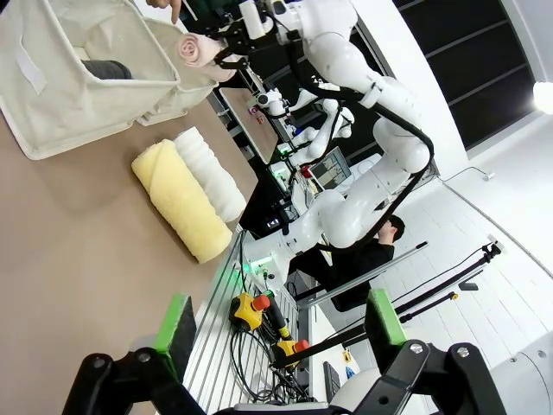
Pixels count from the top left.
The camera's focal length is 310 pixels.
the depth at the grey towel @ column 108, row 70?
It's roughly 40.7 cm from the lens.
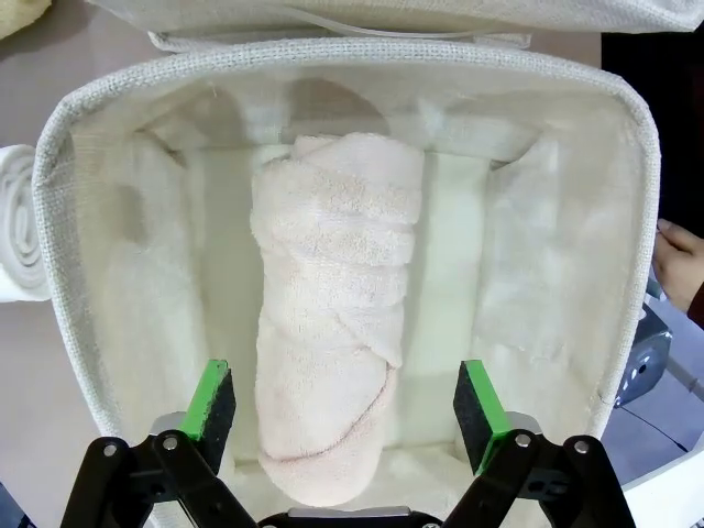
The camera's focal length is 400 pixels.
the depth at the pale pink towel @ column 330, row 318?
It's roughly 16.8 cm from the lens.
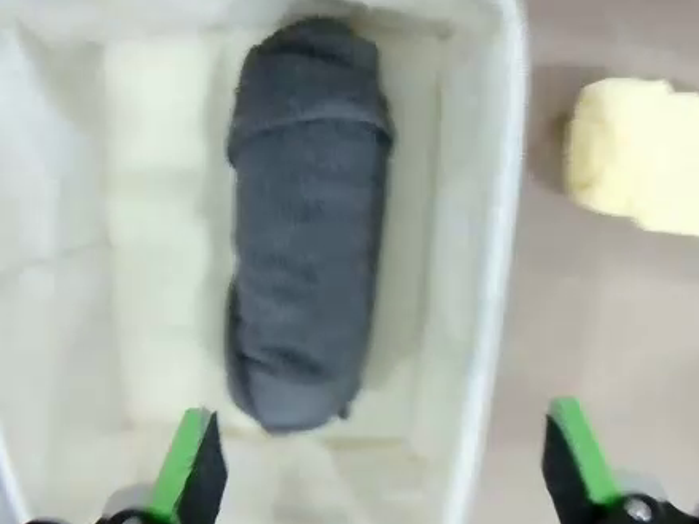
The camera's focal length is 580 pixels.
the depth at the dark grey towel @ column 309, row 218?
It's roughly 26.3 cm from the lens.
